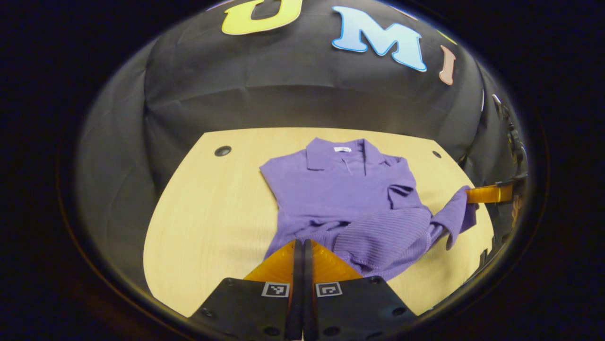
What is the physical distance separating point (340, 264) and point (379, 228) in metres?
0.095

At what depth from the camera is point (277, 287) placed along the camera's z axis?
0.061m

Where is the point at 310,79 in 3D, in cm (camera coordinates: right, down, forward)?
(2.8, -36.8, 42.7)

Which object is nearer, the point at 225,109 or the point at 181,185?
the point at 181,185

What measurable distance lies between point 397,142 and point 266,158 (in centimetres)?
54.1

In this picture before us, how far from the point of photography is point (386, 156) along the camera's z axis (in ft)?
1.438

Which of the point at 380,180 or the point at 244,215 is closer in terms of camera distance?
the point at 244,215

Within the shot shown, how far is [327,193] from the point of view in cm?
31.2

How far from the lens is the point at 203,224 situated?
0.251 meters

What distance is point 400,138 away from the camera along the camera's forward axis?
1.917 feet

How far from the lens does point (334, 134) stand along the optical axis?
0.547 m

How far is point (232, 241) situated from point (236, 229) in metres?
0.030

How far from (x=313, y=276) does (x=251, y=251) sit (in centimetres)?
19.2

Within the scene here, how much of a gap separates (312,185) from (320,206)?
68 millimetres

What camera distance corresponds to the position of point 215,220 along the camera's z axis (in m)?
0.262

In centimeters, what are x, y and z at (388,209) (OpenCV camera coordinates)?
(18.1, 8.4, 27.4)

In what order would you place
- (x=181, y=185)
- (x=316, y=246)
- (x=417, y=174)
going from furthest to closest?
(x=417, y=174)
(x=181, y=185)
(x=316, y=246)

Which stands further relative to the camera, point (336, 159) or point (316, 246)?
point (336, 159)

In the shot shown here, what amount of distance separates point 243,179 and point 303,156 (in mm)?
180

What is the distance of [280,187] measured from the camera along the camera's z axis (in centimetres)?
31.4

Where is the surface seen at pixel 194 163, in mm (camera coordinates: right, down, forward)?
(-351, -40, 399)

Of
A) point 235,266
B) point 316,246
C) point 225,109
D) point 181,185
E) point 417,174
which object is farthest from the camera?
point 225,109

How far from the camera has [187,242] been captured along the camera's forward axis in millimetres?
211
